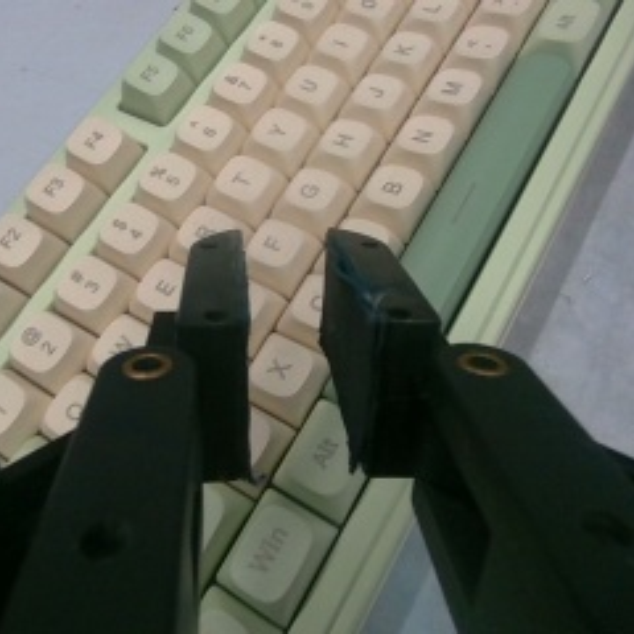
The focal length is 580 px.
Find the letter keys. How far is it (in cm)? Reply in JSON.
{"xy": [276, 252], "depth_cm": 14.7}
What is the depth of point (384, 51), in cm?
17.1
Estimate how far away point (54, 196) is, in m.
0.162
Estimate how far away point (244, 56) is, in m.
0.178
